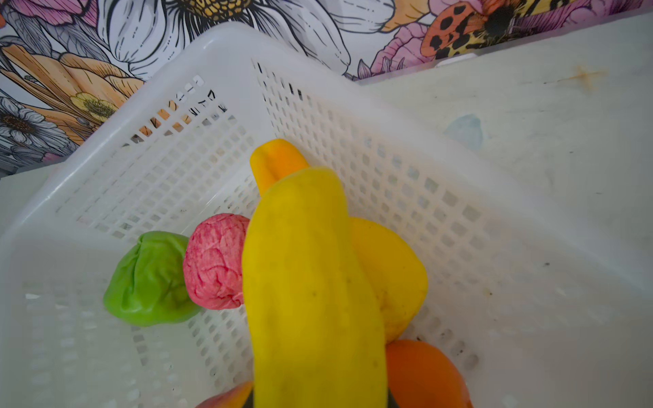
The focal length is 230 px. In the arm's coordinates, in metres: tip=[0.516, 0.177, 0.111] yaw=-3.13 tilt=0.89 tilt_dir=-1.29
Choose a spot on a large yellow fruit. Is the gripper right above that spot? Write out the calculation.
Large yellow fruit: at (393, 268)
Spot straight below the gripper: (317, 347)
Gap right in the image ≈ 0.033 m
Gap up in the image ≈ 0.033 m
Image right, in the arm's axes = (cos(yaw), sin(yaw)) = (cos(-3.13), sin(-3.13)) = (-1.000, -0.012)
Image up, in the arm's axes = (-sin(yaw), cos(yaw)) = (0.012, -1.000)
Move = gap right × image right + gap up × image up = 0.033 × (-1.000, -0.012) + 0.033 × (0.012, -1.000) = (-0.033, -0.033) m
Goal = tip + move = (0.516, 0.177) + (-0.033, -0.033) = (0.483, 0.144) m
Distance to move = √((-0.033)² + (-0.033)²) = 0.047 m
Lined up (within 0.02 m)? 0.047 ≥ 0.02, so no
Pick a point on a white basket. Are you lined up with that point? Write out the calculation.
White basket: at (536, 312)
Spot straight below the gripper: (317, 347)
Gap right in the image ≈ 0.097 m
Gap up in the image ≈ 0.012 m
Image right, in the arm's axes = (cos(yaw), sin(yaw)) = (cos(-3.13), sin(-3.13)) = (-1.000, -0.012)
Image up, in the arm's axes = (-sin(yaw), cos(yaw)) = (0.012, -1.000)
Move = gap right × image right + gap up × image up = 0.097 × (-1.000, -0.012) + 0.012 × (0.012, -1.000) = (-0.097, -0.013) m
Goal = tip + move = (0.516, 0.177) + (-0.097, -0.013) = (0.419, 0.164) m
Distance to move = √((-0.097)² + (-0.013)²) = 0.098 m
Lined up (within 0.02 m)? 0.098 ≥ 0.02, so no
